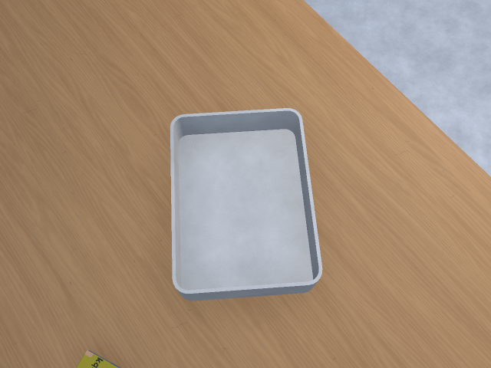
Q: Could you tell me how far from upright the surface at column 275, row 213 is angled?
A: 90°
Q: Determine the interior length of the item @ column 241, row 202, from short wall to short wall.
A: 172mm
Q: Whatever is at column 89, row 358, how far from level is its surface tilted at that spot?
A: 1°
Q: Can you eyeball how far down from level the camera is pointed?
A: 68°
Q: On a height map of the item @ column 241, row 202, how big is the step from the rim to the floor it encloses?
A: 38mm
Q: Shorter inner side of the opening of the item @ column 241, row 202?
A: 125mm
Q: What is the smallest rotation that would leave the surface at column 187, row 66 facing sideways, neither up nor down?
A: 90°
